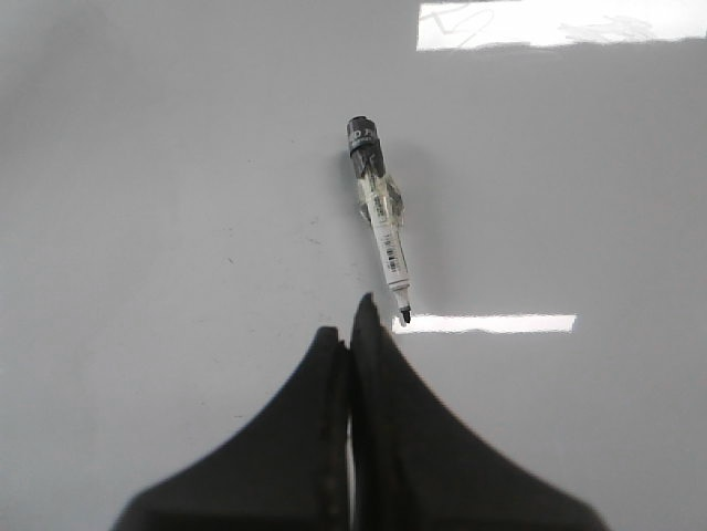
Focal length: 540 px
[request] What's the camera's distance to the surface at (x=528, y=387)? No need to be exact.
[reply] The depth is 34 centimetres.
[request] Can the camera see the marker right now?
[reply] Yes.
